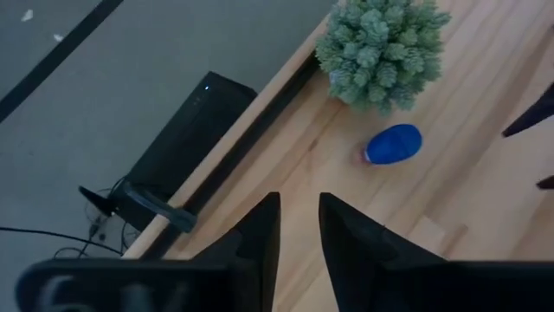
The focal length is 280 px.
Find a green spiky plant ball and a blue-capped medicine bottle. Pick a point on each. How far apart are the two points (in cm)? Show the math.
Green spiky plant ball: pixel (380, 43), depth ≈ 29.1 cm
Blue-capped medicine bottle: pixel (394, 145), depth ≈ 31.9 cm
Difference in the image plane ≈ 10.8 cm
Depth difference = 31.9 - 29.1 = 2.8 cm
Total distance = sqrt(difference in the image plane^2 + depth difference^2) = sqrt(10.8^2 + 2.8^2) = 11.2 cm
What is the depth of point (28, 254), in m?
1.15
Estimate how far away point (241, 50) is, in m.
1.30
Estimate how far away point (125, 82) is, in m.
1.26
